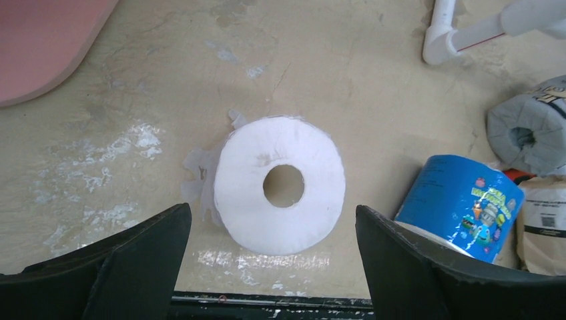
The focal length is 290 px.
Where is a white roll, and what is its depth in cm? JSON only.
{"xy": [275, 141], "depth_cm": 22.7}
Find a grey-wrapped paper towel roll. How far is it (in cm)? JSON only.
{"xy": [527, 119], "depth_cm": 38.4}
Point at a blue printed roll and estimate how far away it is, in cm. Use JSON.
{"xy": [460, 207], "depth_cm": 30.4}
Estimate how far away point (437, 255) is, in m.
0.081
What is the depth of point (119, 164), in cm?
28.2
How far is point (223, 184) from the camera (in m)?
0.214
